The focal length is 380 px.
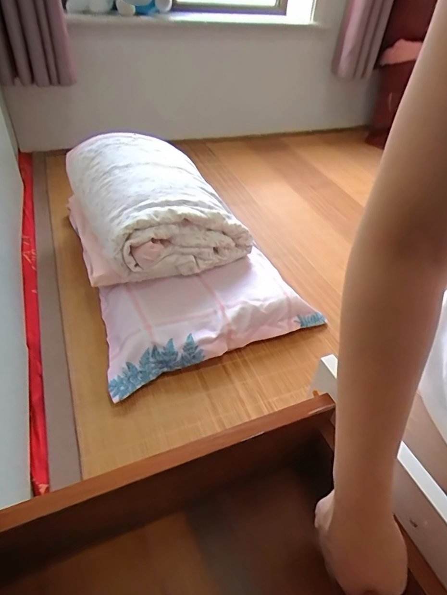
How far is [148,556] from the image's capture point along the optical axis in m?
0.413

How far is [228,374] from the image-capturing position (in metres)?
0.784

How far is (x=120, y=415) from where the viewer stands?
2.268 feet

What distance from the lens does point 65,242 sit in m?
1.114

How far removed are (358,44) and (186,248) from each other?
5.066 ft

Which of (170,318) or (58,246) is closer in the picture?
(170,318)

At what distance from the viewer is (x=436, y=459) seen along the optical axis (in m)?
0.494

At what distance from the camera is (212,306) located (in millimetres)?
809

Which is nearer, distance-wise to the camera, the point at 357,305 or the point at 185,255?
the point at 357,305

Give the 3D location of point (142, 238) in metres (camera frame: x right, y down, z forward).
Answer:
(-0.164, -0.118, 0.758)

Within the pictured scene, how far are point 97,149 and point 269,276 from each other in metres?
0.592

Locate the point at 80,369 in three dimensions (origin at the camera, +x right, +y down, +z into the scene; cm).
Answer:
(-28.4, 14.3, 74.9)

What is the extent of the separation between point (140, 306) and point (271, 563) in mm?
520

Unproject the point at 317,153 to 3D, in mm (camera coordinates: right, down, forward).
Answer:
(455, -696, 1822)

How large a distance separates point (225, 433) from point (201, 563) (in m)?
0.159

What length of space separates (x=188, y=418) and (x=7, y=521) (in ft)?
1.291

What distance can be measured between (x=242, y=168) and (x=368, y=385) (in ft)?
4.750

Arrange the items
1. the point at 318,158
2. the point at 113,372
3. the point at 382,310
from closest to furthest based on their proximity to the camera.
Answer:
1. the point at 382,310
2. the point at 113,372
3. the point at 318,158

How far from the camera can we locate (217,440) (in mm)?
382

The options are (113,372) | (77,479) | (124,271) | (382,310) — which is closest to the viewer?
(382,310)

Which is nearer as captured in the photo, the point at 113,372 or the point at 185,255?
the point at 113,372

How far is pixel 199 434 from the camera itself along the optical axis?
26.61 inches

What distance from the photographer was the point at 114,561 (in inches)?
15.87
